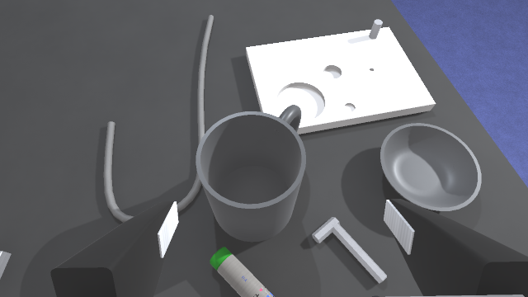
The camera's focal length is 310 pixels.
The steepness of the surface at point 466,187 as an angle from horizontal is 57 deg.
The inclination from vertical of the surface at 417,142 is 47 deg.
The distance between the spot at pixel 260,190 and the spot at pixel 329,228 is 6.8 cm.
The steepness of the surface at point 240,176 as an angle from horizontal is 0 deg.
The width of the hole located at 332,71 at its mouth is 2.0 cm.
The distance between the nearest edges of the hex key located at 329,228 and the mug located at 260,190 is 2.2 cm.
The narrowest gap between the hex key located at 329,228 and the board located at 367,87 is 9.0 cm.
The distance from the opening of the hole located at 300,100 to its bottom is 0.6 cm.
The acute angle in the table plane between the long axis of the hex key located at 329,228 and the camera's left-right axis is 51 deg.
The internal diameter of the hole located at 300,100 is 5.1 cm.
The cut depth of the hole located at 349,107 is 0.3 cm.
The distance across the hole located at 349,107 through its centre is 1.1 cm.
